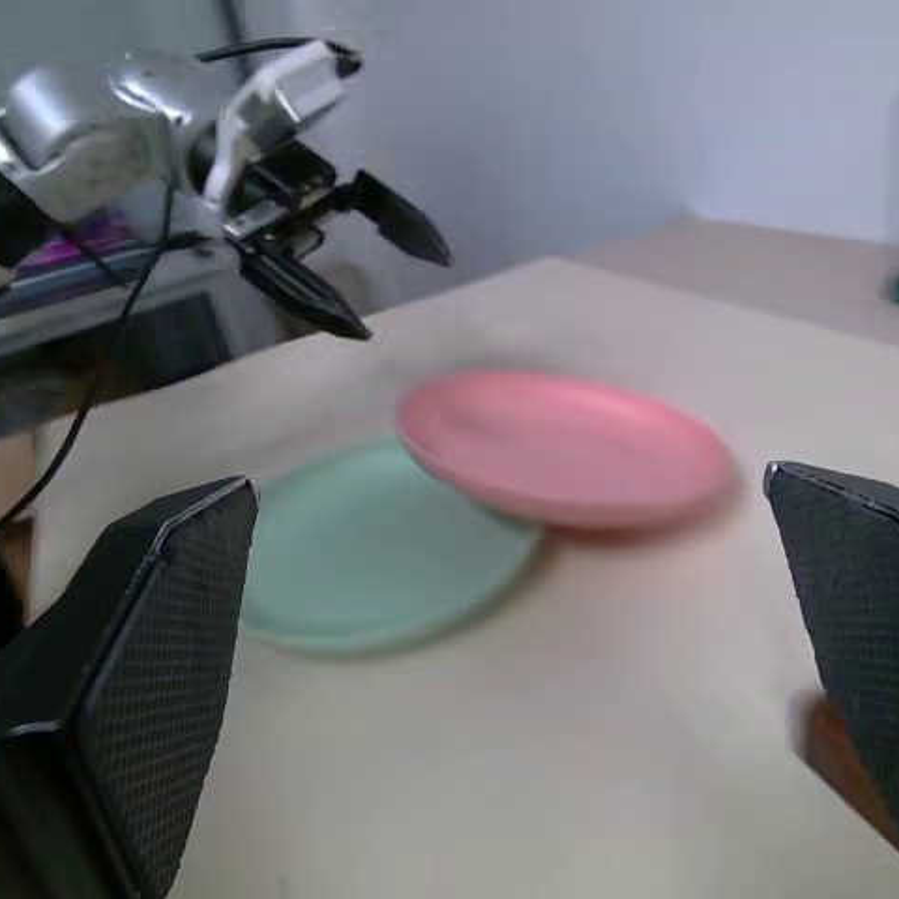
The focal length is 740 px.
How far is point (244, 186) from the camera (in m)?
0.373
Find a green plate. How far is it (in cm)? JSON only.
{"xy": [345, 581], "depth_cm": 39.4}
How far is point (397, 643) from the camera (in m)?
0.347
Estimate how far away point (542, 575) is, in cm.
37.2
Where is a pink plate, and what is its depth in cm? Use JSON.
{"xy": [486, 426], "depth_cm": 49.1}
